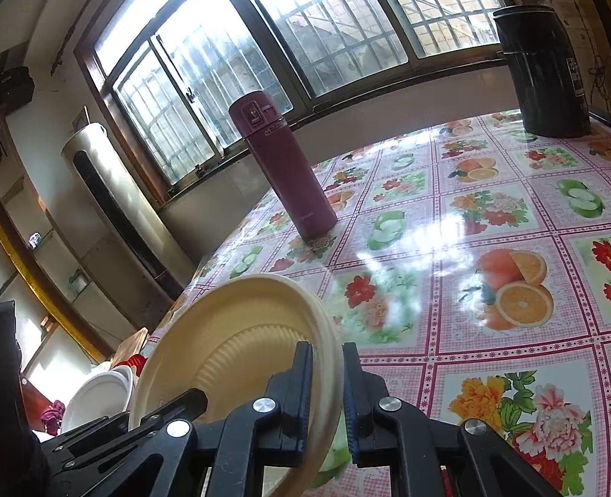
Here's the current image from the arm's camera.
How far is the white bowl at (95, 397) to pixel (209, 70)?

About 179.4cm

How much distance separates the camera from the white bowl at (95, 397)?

About 23.3cm

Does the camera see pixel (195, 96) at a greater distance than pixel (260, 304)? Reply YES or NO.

YES

